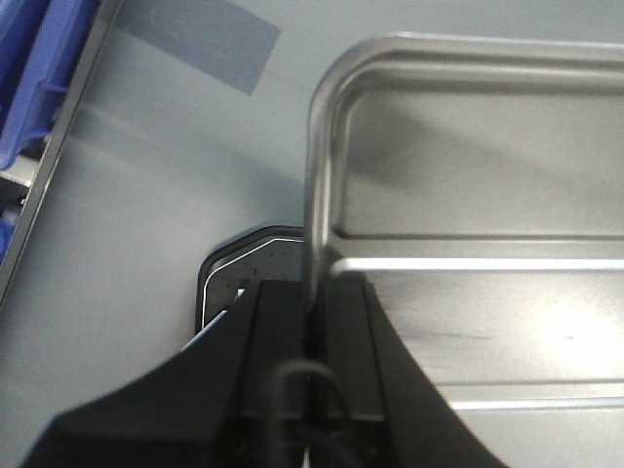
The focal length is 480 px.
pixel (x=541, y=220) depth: 13.6 cm
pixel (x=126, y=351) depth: 98.4 cm
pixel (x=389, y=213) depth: 13.3 cm
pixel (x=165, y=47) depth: 89.9 cm
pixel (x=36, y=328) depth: 103.4 cm
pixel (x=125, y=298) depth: 97.7 cm
